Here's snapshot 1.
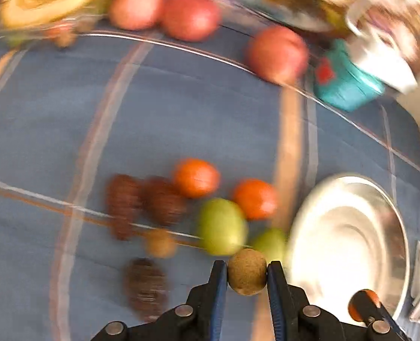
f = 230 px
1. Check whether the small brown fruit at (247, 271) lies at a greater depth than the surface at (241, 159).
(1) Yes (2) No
(2) No
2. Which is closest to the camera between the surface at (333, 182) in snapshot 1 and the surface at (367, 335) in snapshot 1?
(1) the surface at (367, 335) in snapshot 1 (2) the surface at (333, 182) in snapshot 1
(1) the surface at (367, 335) in snapshot 1
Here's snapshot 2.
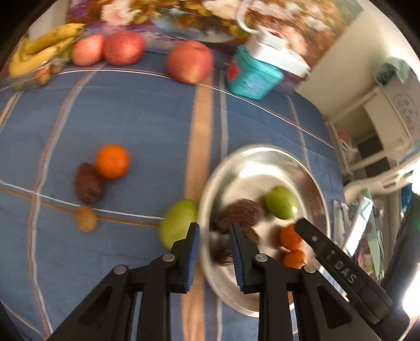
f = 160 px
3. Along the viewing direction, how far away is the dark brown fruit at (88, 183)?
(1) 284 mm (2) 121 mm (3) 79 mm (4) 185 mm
(2) 121 mm
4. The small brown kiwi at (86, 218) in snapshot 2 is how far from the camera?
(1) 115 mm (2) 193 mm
(1) 115 mm
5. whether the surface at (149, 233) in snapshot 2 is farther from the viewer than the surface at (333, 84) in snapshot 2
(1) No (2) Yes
(1) No
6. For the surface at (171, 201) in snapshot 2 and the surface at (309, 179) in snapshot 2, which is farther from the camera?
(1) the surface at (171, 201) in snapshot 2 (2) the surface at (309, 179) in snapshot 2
(2) the surface at (309, 179) in snapshot 2
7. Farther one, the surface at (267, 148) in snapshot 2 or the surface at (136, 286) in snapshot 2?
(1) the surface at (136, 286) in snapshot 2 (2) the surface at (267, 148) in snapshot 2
(2) the surface at (267, 148) in snapshot 2
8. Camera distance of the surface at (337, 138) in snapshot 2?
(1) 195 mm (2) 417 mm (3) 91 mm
(2) 417 mm
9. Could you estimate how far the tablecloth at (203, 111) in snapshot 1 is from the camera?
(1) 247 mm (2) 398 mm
(1) 247 mm
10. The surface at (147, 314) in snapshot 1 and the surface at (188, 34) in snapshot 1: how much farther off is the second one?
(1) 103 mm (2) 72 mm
(1) 103 mm
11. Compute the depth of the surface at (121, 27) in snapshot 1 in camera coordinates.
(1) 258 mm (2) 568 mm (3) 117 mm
(1) 258 mm
